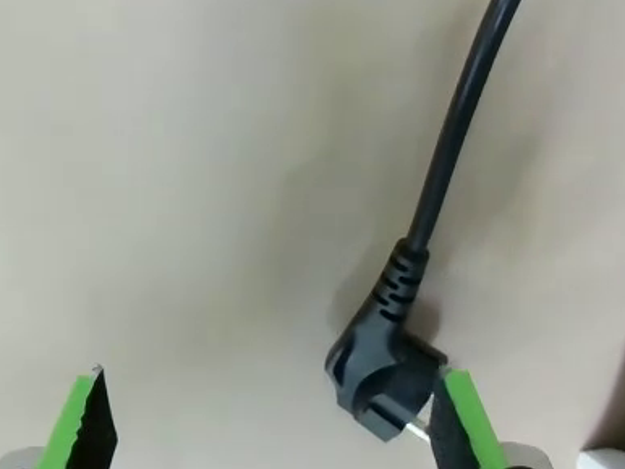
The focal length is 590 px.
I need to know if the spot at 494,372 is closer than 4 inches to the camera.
no
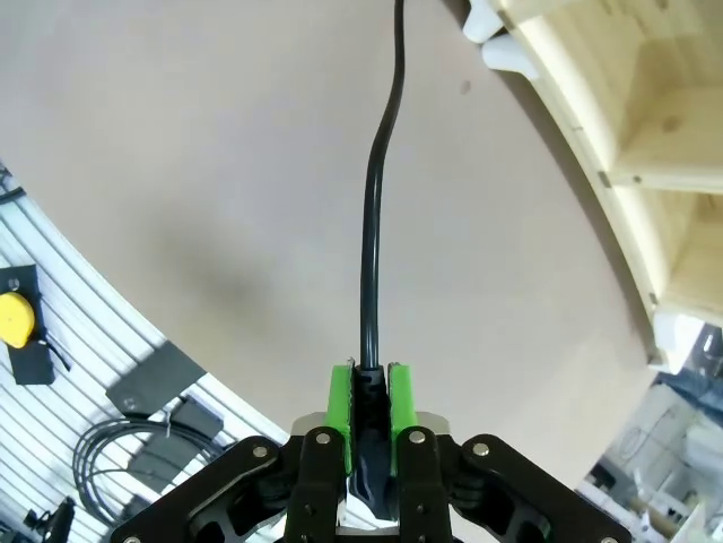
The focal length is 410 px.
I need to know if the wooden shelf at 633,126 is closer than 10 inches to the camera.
no
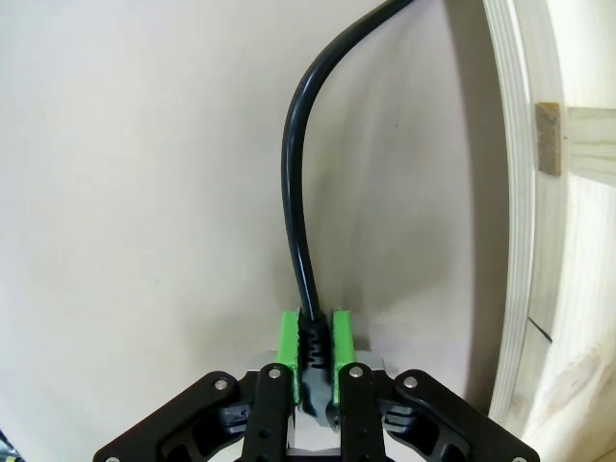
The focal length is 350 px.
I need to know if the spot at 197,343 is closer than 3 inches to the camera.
no
